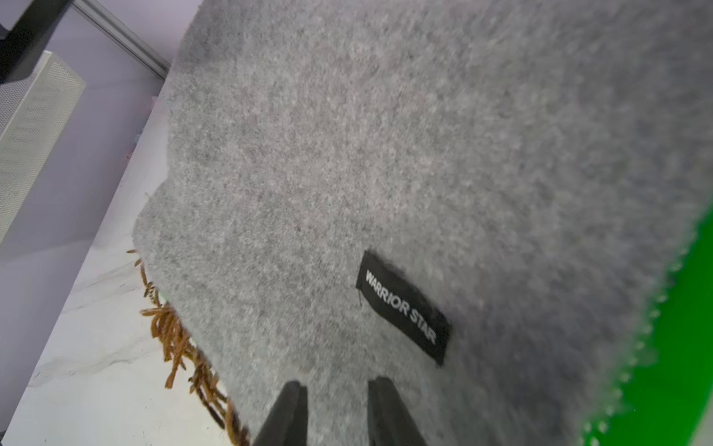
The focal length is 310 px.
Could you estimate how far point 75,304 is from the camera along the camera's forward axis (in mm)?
507

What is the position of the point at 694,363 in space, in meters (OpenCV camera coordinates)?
(0.125, 0.049, 0.123)

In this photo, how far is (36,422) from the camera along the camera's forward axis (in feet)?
1.43

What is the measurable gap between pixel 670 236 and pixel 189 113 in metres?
0.28

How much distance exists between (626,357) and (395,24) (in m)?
0.13

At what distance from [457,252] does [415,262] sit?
1.8cm

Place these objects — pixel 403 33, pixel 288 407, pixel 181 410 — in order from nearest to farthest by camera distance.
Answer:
pixel 288 407 → pixel 403 33 → pixel 181 410

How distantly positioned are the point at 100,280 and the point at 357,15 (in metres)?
0.60

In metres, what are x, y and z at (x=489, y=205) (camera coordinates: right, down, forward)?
(0.044, -0.006, 0.107)

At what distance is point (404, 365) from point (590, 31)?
11.9cm

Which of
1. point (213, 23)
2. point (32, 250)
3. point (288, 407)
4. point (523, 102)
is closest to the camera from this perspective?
point (288, 407)

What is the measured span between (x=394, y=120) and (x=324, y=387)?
0.11m

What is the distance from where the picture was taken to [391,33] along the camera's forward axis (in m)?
0.13

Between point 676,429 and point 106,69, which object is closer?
point 676,429

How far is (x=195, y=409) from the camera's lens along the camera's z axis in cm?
32.6

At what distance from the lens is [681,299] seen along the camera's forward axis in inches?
5.16

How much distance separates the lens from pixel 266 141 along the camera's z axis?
0.627 ft

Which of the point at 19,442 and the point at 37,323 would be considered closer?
the point at 19,442

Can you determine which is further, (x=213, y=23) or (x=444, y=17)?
(x=213, y=23)

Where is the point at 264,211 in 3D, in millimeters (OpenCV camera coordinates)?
(-57, -6, 185)

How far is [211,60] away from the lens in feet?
0.76

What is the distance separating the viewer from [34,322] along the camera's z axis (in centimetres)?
53.0

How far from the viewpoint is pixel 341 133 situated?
151 mm
